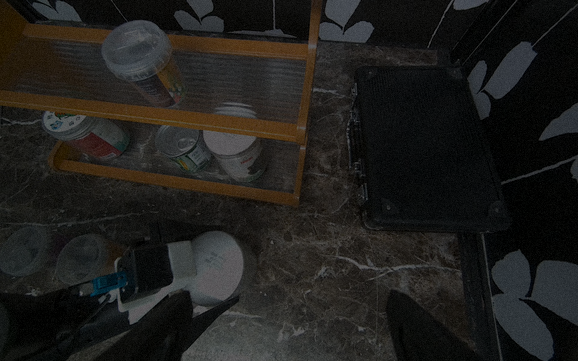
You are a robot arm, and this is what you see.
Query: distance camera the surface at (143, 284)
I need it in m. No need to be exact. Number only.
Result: 0.18
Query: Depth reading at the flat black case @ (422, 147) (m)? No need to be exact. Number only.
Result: 0.34
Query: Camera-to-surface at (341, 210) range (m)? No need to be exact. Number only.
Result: 0.37
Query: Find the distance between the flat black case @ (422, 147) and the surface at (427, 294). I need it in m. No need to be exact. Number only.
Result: 0.22
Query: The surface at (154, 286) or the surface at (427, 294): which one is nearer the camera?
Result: surface at (154, 286)
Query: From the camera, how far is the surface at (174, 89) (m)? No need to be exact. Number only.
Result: 0.25
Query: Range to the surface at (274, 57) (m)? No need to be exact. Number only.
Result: 0.29
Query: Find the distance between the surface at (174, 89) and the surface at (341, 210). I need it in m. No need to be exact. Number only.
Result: 0.31
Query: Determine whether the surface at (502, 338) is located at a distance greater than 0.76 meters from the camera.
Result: No
